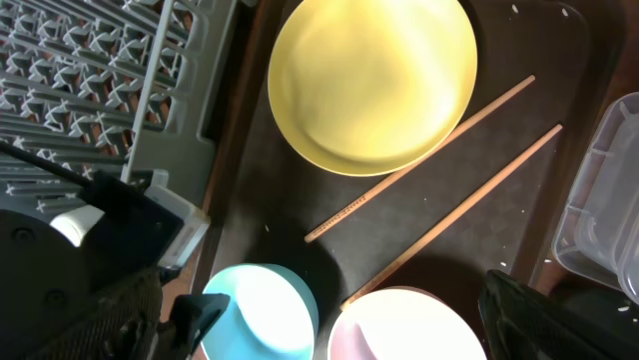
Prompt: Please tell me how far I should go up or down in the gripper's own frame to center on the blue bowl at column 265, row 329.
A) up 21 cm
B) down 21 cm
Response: B)

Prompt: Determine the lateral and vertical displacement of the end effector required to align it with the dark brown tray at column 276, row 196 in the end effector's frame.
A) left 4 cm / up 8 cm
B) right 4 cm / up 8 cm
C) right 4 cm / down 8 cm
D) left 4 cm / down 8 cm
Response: D)

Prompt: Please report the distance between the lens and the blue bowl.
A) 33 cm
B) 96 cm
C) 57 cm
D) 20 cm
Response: A)

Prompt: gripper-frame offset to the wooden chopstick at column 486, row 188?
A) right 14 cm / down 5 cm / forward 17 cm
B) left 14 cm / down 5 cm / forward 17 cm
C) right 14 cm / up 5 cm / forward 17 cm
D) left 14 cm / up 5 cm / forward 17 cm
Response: A)

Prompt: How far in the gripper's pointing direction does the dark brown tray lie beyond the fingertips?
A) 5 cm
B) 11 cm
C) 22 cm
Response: C)

